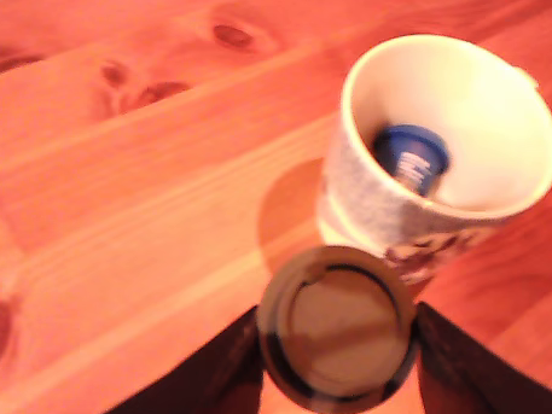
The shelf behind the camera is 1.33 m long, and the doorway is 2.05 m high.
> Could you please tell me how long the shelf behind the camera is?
1.33 m long
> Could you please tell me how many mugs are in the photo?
There is one mug.
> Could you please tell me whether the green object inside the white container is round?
The object inside the white container is actually blue rather than green, and its top looks round.
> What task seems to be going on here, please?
The gripper seems to be moving a small round object near a mug, perhaps to put it inside.
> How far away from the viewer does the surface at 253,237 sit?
0.253 m
